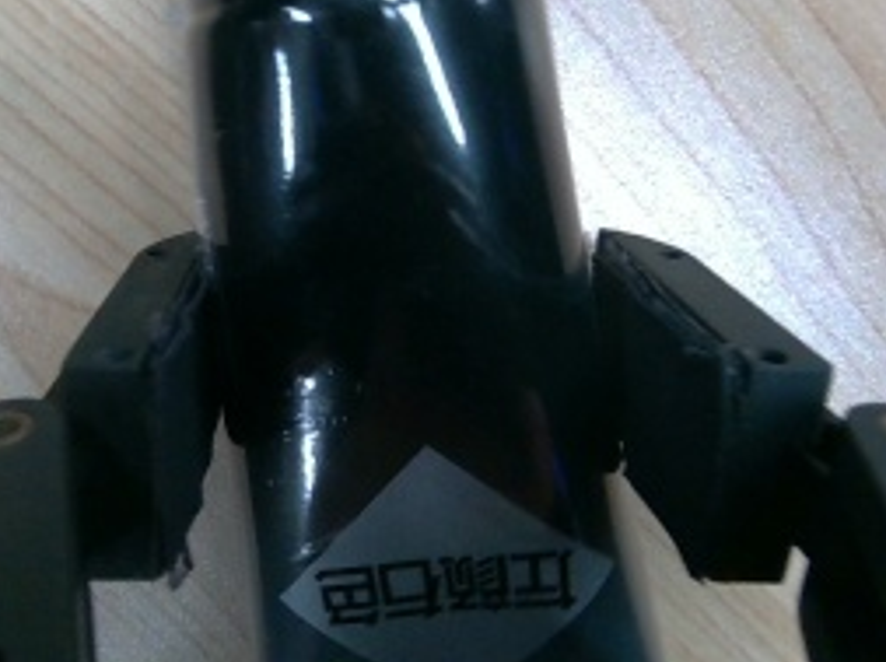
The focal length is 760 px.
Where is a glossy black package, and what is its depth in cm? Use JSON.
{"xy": [411, 404], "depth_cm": 7.7}
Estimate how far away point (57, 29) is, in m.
0.11
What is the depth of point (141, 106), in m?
0.11
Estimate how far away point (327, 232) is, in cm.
7.6
